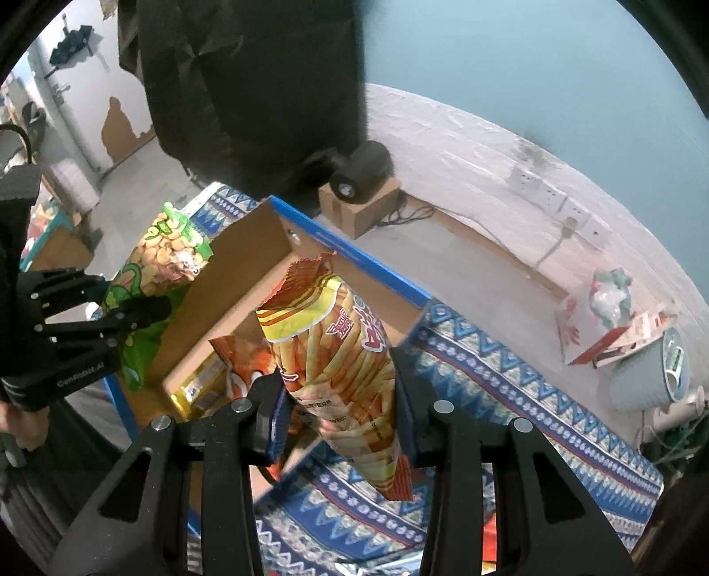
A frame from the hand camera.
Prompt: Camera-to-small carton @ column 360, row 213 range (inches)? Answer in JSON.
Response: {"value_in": 32}

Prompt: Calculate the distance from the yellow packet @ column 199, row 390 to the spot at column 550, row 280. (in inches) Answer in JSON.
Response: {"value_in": 38}

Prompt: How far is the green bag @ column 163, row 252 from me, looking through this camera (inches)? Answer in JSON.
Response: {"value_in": 6}

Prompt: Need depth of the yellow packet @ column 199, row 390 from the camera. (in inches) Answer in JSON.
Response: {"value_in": 11}

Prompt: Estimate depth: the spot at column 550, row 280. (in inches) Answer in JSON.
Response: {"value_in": 28}

